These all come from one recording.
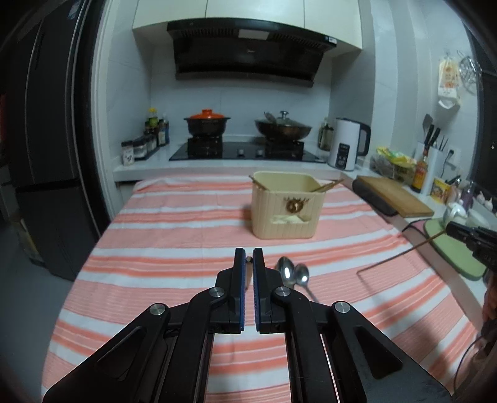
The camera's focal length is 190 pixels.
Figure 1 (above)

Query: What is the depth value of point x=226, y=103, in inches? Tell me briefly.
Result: In camera coordinates, point x=226, y=103 has a depth of 45.0 inches.
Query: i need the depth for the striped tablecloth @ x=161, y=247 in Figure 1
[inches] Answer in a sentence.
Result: The striped tablecloth @ x=161, y=247 in Figure 1 sits 15.4 inches from the camera.
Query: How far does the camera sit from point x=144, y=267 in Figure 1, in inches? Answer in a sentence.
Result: Measured from the camera, point x=144, y=267 in Figure 1 is 13.3 inches away.
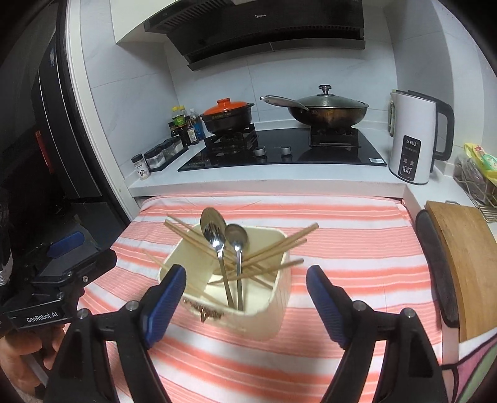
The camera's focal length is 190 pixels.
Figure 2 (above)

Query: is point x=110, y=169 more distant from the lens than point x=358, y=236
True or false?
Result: True.
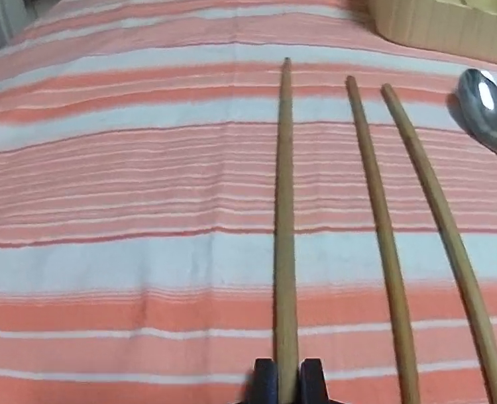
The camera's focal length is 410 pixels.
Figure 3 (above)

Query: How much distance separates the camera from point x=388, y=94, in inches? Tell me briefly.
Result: Point x=388, y=94 sits 9.6 inches from the camera.
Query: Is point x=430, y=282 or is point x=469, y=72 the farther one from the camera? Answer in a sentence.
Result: Between point x=430, y=282 and point x=469, y=72, the one lying at greater depth is point x=469, y=72.
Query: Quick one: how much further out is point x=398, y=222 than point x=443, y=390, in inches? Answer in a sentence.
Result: From the viewpoint, point x=398, y=222 is farther than point x=443, y=390 by approximately 2.2 inches.
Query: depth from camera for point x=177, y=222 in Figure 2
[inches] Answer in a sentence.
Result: From the lens, point x=177, y=222 in Figure 2 is about 21.2 inches away.
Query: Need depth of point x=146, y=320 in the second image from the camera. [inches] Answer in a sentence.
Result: Point x=146, y=320 in the second image appears at a camera distance of 2.8 inches.
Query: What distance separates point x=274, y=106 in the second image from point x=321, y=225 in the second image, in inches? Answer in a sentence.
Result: The straight-line distance between point x=274, y=106 in the second image and point x=321, y=225 in the second image is 30.6 inches.
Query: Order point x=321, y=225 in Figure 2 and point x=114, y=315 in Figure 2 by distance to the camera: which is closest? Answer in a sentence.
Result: Between point x=321, y=225 in Figure 2 and point x=114, y=315 in Figure 2, the one that comes first in depth is point x=114, y=315 in Figure 2.
